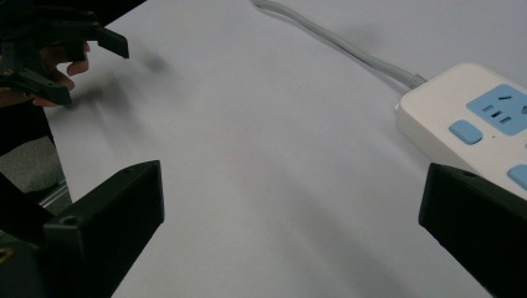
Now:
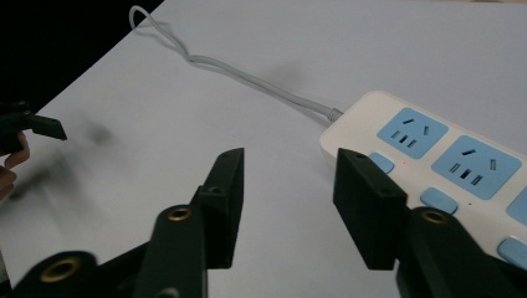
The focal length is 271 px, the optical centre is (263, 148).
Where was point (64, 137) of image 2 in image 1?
[126, 55]
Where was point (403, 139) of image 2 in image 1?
[496, 114]
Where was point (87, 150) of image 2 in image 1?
[142, 77]
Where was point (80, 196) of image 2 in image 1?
[132, 118]
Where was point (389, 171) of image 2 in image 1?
[476, 142]
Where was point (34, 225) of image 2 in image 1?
[86, 136]
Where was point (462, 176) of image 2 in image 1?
out of view
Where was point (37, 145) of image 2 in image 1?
[91, 64]
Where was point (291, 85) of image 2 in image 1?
[366, 46]
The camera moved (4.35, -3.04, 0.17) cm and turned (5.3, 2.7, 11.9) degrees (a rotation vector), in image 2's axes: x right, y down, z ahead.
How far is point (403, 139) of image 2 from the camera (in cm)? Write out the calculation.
Match in image 1: (496, 114)
Lens distortion: small
Corrected for the turn = (496, 114) rotated by (-5.3, -2.7, -11.9) degrees = (463, 96)
Shift in x = 463 - 403 = 60 px
Pixels from centre = 463 - 263 = 200 px
Depth = (focal length · move right - pixels from centre · move ahead) / shift = (271 · 4.35 - 200 · 0.17) / 60 = (1178.85 - 34) / 60 = 1144.85 / 60 = 19.1 cm
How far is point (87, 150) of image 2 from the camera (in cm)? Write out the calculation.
Match in image 1: (142, 77)
Lens distortion: small
Corrected for the turn = (142, 77) rotated by (-5.3, -2.7, -11.9) degrees = (119, 129)
Shift in x = 119 - 87 = 32 px
Pixels from centre = 119 - 263 = -144 px
Depth = (focal length · move right - pixels from centre · move ahead) / shift = (271 · 4.35 - (-144) · 0.17) / 32 = (1178.85 - (-24.48)) / 32 = 1203.33 / 32 = 37.6 cm
